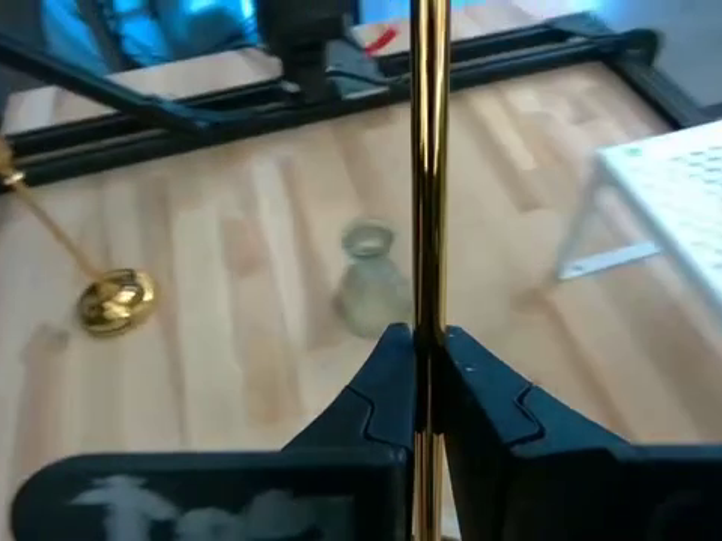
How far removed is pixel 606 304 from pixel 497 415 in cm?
38.8

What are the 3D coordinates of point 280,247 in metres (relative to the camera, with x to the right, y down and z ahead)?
(-0.075, -0.022, 0.467)

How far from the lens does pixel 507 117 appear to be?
0.549 metres

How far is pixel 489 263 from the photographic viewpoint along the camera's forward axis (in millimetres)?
436

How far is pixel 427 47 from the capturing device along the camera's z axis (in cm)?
8.5

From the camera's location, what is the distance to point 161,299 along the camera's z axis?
0.441m

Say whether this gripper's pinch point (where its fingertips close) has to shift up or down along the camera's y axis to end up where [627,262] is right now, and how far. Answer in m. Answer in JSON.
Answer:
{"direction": "up", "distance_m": 0.025}

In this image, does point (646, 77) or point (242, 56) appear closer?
point (646, 77)

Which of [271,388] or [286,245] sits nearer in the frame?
[271,388]

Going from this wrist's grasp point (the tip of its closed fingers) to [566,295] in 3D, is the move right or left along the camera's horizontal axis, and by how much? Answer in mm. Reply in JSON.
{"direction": "right", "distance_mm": 161}

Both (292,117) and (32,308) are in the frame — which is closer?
(32,308)

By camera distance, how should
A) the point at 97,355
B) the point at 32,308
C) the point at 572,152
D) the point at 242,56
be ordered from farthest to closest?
the point at 242,56 → the point at 572,152 → the point at 32,308 → the point at 97,355

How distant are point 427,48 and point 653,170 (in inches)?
10.96

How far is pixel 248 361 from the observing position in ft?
1.312

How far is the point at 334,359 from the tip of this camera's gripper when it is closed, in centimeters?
29.3

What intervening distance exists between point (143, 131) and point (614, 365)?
21.10 inches

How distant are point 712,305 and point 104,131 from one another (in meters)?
0.594

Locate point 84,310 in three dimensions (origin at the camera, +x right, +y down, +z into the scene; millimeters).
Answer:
(-237, 34, 431)

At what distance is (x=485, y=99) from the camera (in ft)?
1.877

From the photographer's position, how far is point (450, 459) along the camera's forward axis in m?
0.087

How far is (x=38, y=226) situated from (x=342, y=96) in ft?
1.132

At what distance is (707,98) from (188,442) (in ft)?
7.437

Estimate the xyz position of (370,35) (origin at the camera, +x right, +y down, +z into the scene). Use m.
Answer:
(0.014, -0.310, 0.638)

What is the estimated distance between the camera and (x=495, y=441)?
0.202 ft

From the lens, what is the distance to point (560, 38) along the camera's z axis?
0.606 m

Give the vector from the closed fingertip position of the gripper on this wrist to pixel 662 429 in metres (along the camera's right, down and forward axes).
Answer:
(0.202, 0.098, 0.232)

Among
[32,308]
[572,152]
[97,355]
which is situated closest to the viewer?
[97,355]
